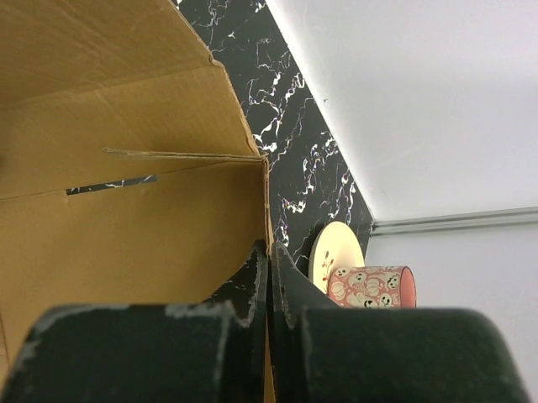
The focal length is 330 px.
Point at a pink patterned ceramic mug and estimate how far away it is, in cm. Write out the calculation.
Pixel: (371, 287)
Endpoints: (328, 287), (414, 287)
Size in pixels = 414 - 328 = 86 px
True size ~ 13.5 cm
Distance from the camera = focal length * true size / size in pixels = 330 * 13.5 / 86 = 51.8 cm
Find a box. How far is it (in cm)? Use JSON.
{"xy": [114, 94], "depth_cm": 13.2}
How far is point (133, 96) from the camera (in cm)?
13.3
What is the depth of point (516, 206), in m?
0.667
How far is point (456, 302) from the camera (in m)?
0.616
